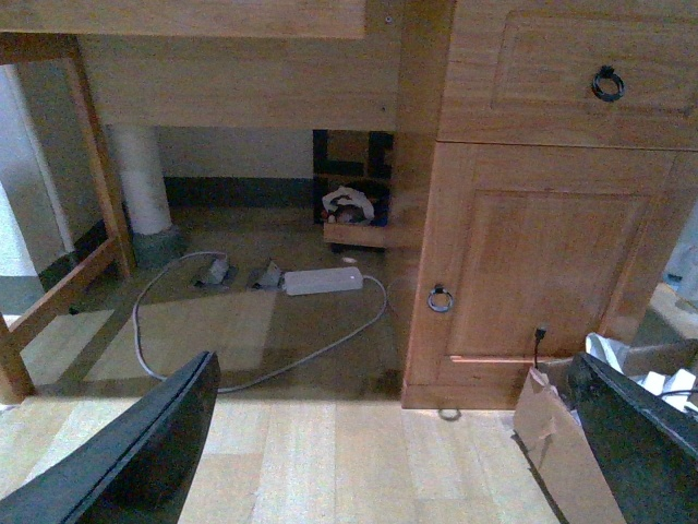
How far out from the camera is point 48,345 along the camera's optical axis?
3.041 feet

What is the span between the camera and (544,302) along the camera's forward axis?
0.716 metres

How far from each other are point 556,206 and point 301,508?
59.2 centimetres

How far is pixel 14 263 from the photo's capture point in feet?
3.247

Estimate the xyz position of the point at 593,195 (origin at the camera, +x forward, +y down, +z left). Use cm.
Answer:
(62.7, -10.4, -35.6)

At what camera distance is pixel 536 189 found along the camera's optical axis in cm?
62.3

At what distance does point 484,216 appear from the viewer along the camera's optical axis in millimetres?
641

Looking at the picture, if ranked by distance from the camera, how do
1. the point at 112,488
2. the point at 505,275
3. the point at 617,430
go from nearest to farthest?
1. the point at 112,488
2. the point at 617,430
3. the point at 505,275

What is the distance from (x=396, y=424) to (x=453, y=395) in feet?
0.386

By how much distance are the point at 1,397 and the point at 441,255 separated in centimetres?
85.6

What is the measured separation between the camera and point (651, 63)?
1.777 feet

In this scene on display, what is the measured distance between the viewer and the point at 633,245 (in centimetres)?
67.4

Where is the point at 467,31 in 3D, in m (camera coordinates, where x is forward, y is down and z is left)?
(0.525, -0.287, -0.144)

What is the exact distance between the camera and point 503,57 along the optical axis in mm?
537

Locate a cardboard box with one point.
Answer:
(556, 436)

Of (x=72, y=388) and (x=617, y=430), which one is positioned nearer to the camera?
(x=617, y=430)

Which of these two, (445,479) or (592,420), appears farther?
(445,479)

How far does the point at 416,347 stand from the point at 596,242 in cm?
33.2
